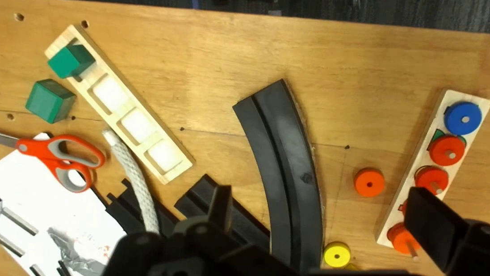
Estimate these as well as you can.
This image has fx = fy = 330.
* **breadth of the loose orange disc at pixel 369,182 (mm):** 38
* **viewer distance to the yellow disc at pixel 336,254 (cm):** 46.0
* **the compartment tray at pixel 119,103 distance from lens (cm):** 42.1
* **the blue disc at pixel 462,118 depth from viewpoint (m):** 0.363
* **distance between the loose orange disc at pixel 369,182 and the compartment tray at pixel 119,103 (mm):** 338
